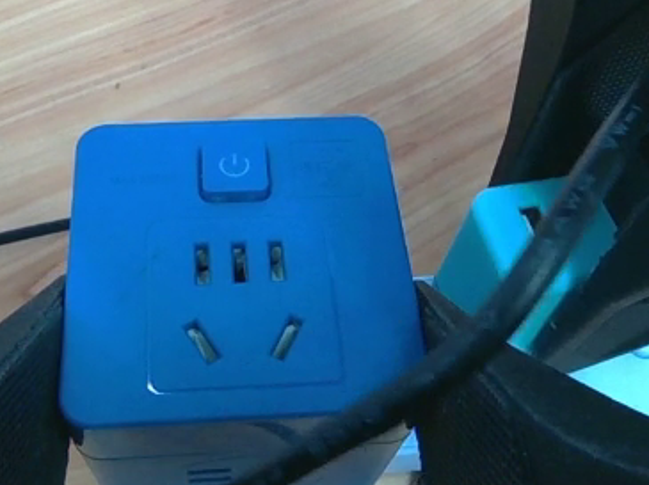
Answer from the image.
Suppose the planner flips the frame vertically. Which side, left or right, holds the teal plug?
right

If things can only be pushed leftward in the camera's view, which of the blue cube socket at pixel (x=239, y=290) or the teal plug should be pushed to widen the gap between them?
the blue cube socket

